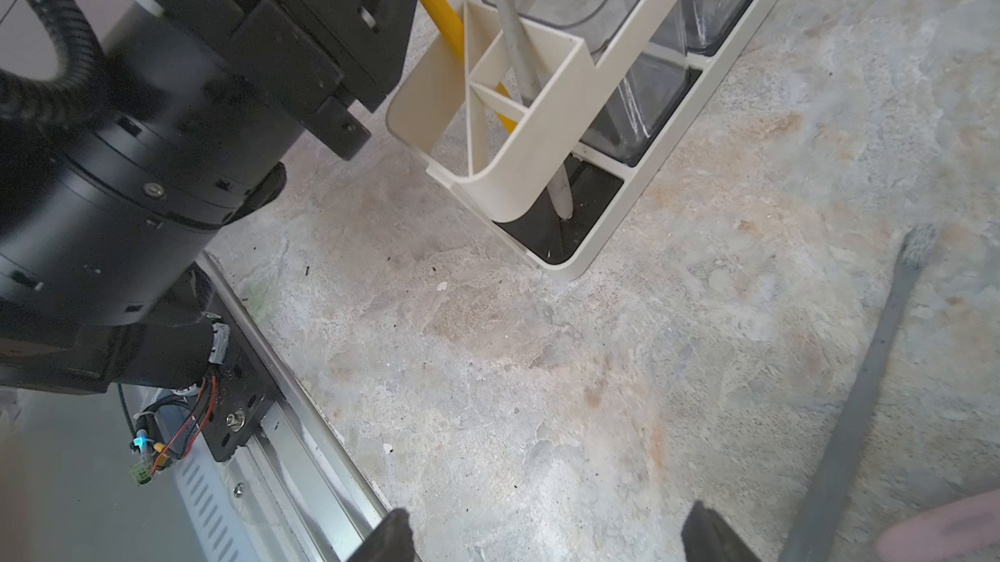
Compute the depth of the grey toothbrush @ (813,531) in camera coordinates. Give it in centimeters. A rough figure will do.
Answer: About 19 cm
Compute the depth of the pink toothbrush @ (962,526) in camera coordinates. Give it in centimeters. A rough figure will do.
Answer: About 16 cm
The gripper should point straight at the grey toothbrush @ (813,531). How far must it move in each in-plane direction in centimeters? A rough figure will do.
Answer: Right by 12 cm, down by 9 cm
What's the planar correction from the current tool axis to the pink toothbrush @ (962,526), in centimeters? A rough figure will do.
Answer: Right by 16 cm, down by 6 cm
